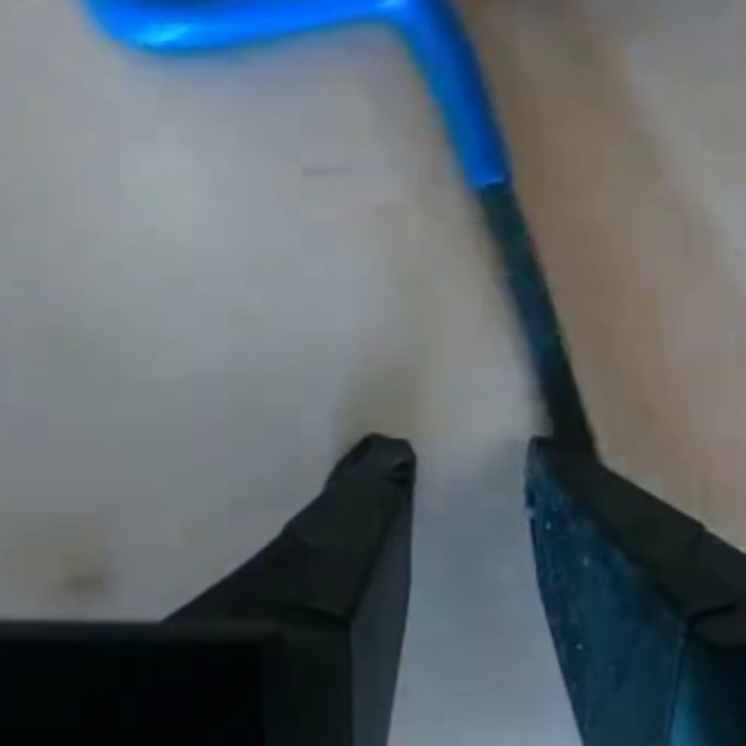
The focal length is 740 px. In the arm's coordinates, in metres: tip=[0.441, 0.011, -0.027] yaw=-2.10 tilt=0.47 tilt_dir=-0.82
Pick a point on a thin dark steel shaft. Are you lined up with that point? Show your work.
Thin dark steel shaft: pixel (532, 301)
Where the gripper would land: (482, 473)
Error right in the picture ≈ 0.005 m
Error up in the picture ≈ 0.025 m
Picture right, in the arm's axes = (cos(yaw), sin(yaw)) = (cos(-2.10), sin(-2.10)) = (-0.505, -0.863)
Picture up, in the arm's axes = (-sin(yaw), cos(yaw)) = (0.863, -0.505)
Move = error right × picture right + error up × picture up = 0.005 × (-0.505, -0.863) + 0.025 × (0.863, -0.505) = (0.019, -0.017) m
Target = tip + move = (0.441, 0.011) + (0.019, -0.017) = (0.460, -0.006) m
Length of the move = √(0.019² + (-0.017)²) = 0.025 m
Lined up (within 0.02 m)? 0.025 ≥ 0.02, so no
